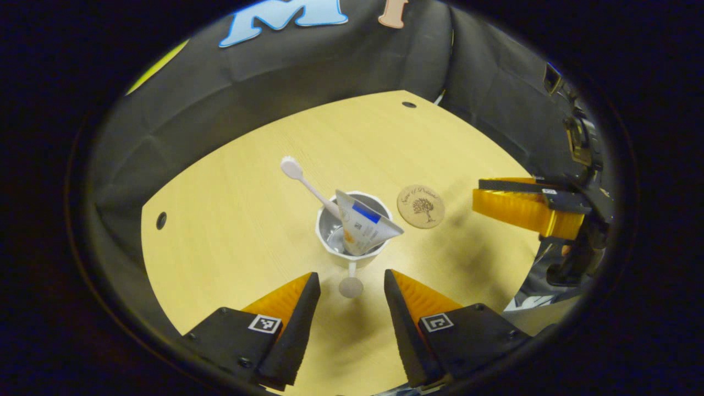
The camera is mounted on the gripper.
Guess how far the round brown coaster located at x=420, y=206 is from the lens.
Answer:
11.7 in.
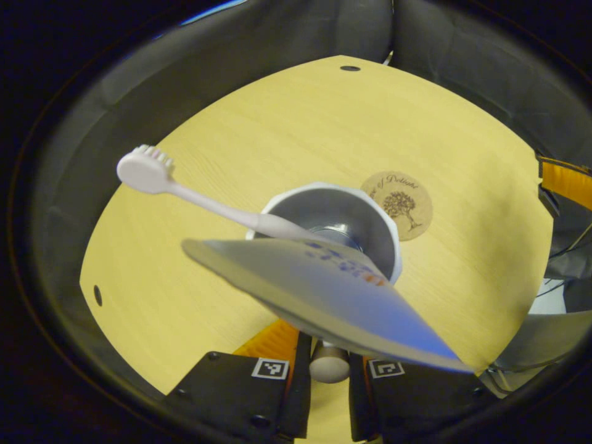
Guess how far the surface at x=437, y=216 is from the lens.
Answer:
7.7 in.
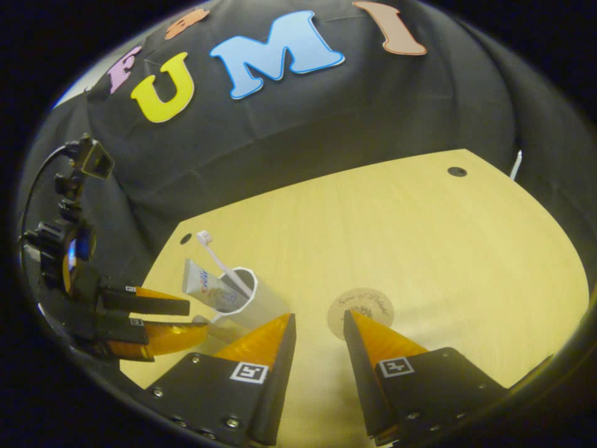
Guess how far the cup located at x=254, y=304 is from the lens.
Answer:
8.3 in.
